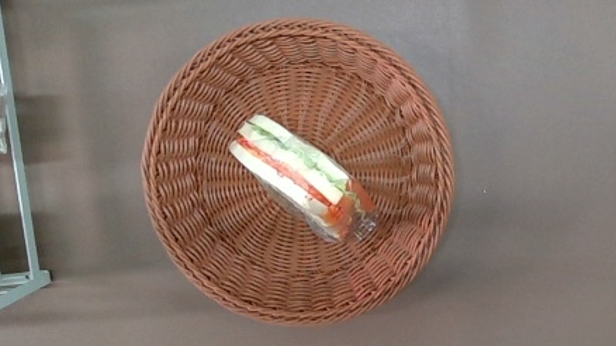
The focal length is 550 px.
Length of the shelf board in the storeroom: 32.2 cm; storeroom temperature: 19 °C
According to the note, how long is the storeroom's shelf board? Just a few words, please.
32.2 cm long
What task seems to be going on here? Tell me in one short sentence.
A wrapped sandwich is being placed into or picked out of a wicker basket.
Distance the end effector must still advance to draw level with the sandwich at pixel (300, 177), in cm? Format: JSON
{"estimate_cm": 30.8}
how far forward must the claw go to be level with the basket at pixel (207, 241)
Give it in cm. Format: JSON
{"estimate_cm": 38.1}
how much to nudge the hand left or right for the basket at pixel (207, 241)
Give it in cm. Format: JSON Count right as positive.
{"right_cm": -16.8}
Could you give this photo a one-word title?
Lunch
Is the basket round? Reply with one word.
Yes
